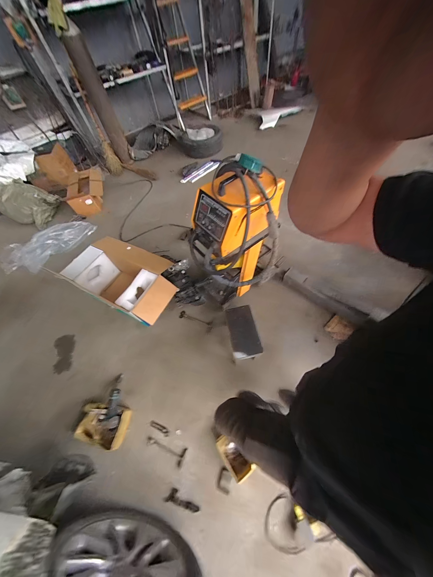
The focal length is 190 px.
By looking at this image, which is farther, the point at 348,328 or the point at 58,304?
the point at 58,304

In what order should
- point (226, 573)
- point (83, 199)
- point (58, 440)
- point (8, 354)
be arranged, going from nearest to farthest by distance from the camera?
point (226, 573)
point (58, 440)
point (8, 354)
point (83, 199)

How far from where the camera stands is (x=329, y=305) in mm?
1396

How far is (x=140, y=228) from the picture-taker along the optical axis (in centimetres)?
240.3

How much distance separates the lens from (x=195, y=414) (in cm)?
123.4

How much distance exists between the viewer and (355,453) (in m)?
0.44

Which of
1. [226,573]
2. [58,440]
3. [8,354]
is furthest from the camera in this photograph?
[8,354]

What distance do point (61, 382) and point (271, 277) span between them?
1809mm

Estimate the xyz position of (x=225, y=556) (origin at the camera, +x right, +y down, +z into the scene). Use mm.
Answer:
(45, 1268, 897)

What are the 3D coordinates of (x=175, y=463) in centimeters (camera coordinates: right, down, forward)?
(-23.5, 99.5, 108.1)

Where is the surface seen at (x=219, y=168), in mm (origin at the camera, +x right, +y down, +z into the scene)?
(17, -624, 990)

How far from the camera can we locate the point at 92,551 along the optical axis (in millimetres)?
747

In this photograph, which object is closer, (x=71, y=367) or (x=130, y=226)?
(x=71, y=367)

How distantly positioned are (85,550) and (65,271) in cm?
157.4

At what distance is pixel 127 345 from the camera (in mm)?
1524

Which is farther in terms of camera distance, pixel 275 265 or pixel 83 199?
pixel 83 199

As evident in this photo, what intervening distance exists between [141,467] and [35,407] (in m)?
0.85

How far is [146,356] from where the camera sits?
1.43 m

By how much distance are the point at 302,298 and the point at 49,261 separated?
2.11 m

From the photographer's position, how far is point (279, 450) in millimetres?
463

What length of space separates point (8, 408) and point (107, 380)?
0.59 metres

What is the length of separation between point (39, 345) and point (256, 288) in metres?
1.83

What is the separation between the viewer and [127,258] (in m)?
1.74
